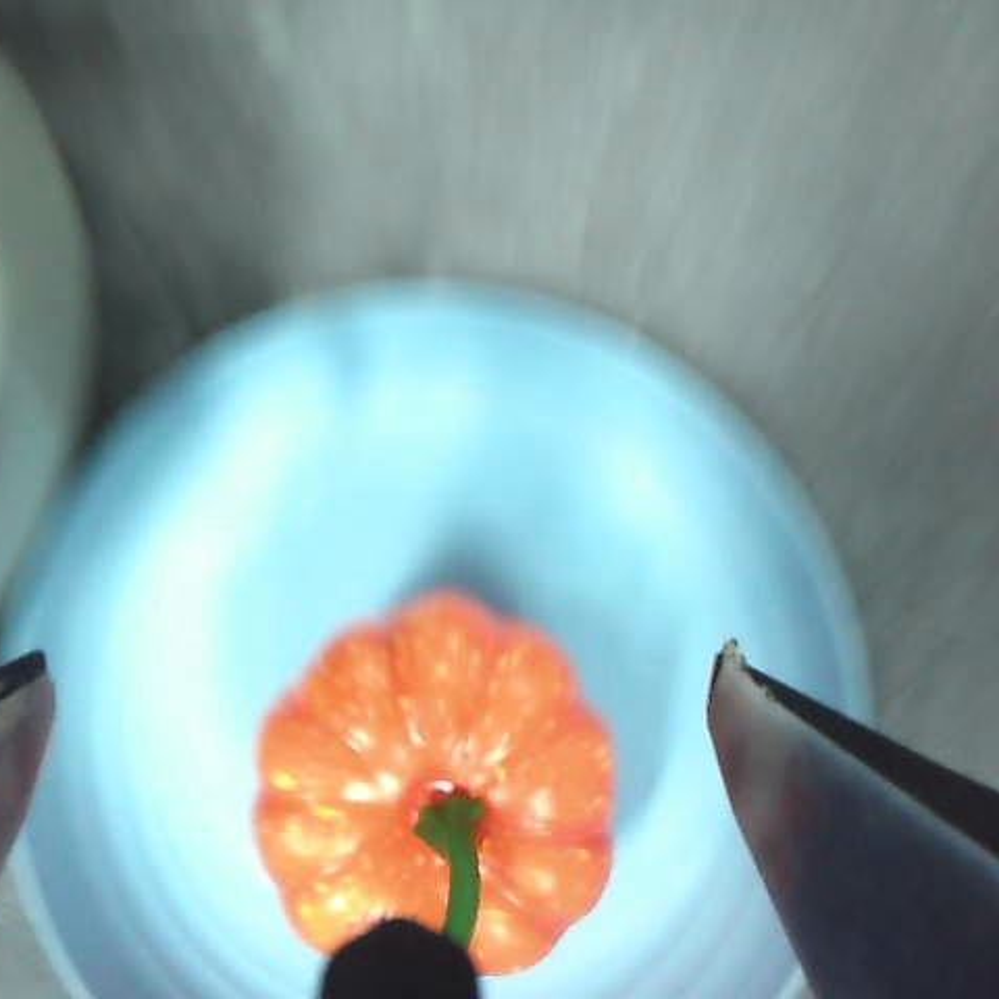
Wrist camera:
How should I move — left/right, up/down — so the gripper aims at the pumpkin at (436,781)? No need to be exact. Tell me briefly.
Roughly 0 inches to the right and 2 inches down.
Determine whether the gripper is lined up with the plate at (390,479) to a tolerance of 2 inches.
yes
If the gripper moves 2 inches in the direction it points, is it still short of the plate at (390,479), or not?
yes
